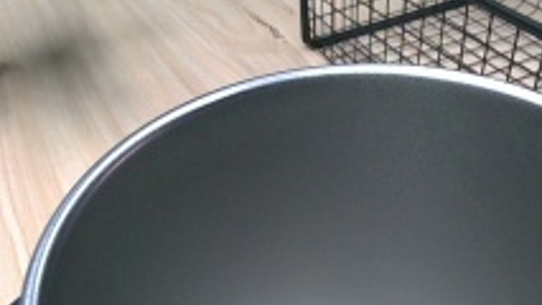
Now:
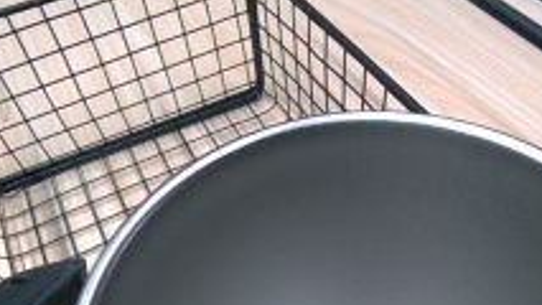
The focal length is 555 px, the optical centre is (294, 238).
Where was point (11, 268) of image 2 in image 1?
hidden
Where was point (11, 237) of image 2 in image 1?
hidden
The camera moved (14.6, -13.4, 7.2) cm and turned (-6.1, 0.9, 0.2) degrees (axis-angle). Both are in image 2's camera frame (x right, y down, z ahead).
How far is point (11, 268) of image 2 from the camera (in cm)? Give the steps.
In image 1: hidden, so can't triangulate
Estimated depth ≈ 23.0 cm
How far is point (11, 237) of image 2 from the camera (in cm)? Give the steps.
In image 1: hidden, so can't triangulate
Estimated depth ≈ 24.1 cm
